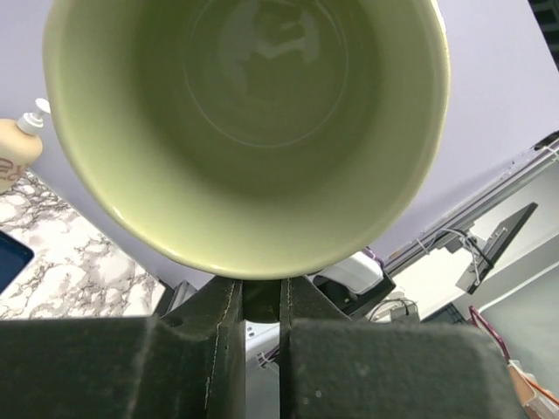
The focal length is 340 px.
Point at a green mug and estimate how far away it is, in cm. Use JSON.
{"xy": [257, 135], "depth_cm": 15.8}
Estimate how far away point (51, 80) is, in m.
0.084
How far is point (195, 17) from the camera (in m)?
0.137
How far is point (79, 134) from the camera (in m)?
0.089
